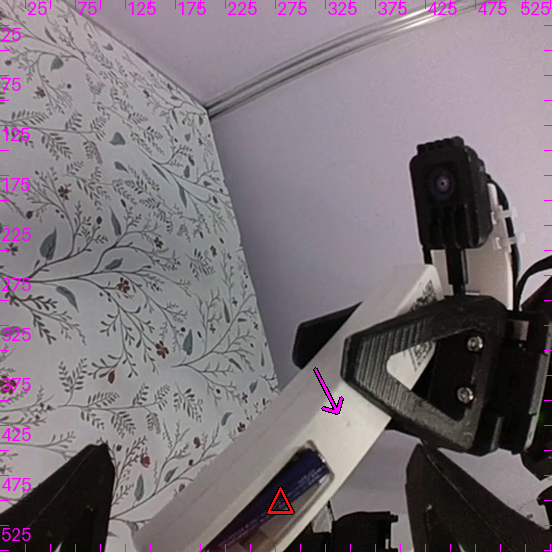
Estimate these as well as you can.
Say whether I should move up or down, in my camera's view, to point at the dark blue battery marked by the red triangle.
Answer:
down
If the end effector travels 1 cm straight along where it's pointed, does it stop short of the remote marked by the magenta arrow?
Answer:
Yes
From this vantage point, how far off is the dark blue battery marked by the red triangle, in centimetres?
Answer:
10
